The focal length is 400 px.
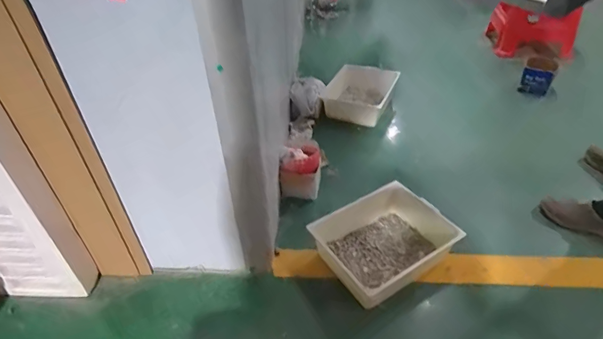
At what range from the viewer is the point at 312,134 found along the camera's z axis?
1780mm

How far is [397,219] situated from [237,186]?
0.576 meters

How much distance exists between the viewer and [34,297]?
1126 millimetres

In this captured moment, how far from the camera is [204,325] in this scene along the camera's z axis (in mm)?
1098

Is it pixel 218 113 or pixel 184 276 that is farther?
pixel 184 276

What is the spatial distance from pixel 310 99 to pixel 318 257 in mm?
866

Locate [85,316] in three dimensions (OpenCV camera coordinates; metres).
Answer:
(-0.572, 0.390, 1.052)

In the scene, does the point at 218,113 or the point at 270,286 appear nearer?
the point at 218,113

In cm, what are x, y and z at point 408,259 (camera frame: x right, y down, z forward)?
(32.1, 27.2, 119.5)

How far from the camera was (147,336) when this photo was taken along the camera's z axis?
1061mm

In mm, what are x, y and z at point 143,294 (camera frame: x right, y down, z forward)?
(-428, 337, 1072)

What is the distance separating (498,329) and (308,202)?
0.687 m

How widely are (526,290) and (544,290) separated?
0.143 feet

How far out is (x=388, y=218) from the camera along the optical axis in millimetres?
1329

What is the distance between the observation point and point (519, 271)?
1.131m

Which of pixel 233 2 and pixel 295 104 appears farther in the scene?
pixel 295 104

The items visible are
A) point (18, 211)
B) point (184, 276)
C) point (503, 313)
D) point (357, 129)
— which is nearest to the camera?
point (18, 211)

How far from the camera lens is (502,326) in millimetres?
1037

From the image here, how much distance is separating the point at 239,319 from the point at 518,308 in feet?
2.455

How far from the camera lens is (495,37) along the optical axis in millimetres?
2395

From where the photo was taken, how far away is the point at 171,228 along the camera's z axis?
103.4 cm

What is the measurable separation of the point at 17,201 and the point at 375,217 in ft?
3.234

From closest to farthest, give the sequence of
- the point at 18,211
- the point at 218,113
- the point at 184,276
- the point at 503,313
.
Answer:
the point at 218,113
the point at 18,211
the point at 503,313
the point at 184,276
